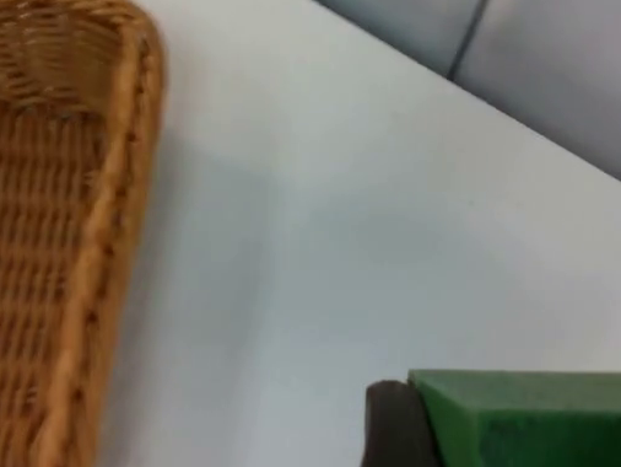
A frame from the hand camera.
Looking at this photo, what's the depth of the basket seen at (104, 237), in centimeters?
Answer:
26.8 centimeters
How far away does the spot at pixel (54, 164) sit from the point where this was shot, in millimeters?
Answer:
333 millimeters
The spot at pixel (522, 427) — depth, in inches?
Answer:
3.2 inches
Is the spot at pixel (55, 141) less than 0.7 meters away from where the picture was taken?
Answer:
Yes
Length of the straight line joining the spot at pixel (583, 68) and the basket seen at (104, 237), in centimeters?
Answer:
23.7 centimeters
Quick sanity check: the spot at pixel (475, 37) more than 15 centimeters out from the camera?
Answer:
Yes
